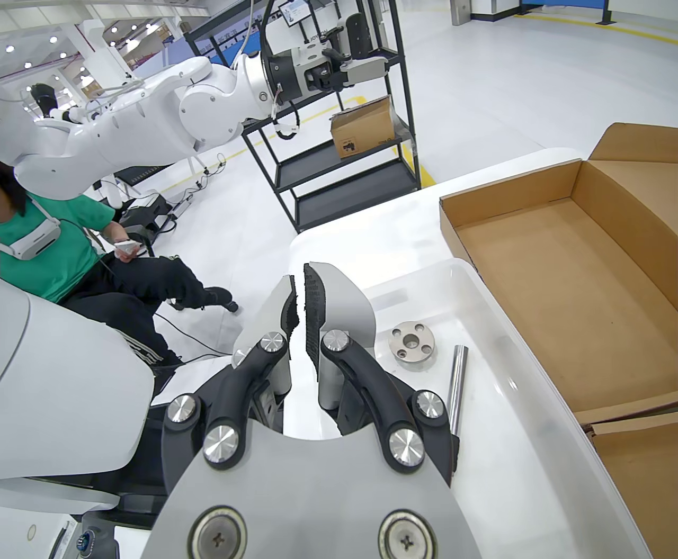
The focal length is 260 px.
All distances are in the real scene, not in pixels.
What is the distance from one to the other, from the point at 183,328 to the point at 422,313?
1510mm

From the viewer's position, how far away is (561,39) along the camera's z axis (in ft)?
6.792

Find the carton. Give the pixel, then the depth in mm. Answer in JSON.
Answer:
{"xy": [366, 126], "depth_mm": 1149}

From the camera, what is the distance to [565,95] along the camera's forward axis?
1.560m

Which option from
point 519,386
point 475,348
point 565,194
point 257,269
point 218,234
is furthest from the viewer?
point 218,234

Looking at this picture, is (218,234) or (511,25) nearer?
(218,234)

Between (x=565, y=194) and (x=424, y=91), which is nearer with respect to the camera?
(x=565, y=194)

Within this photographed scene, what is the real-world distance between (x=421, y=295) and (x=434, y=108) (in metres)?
2.376

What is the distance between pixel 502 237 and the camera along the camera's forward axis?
0.373m

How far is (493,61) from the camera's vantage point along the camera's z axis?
223.4 cm

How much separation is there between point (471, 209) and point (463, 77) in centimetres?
273.6

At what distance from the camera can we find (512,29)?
8.508 ft

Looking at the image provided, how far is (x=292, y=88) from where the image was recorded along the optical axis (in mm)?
315

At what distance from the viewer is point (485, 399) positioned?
0.887ft

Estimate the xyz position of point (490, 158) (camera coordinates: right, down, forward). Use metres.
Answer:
(1.011, -0.677, 1.468)

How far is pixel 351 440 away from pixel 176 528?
0.126 ft

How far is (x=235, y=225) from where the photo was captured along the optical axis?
2.079 m

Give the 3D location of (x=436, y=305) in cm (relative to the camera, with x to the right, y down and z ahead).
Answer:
(15.4, 4.9, 34.5)
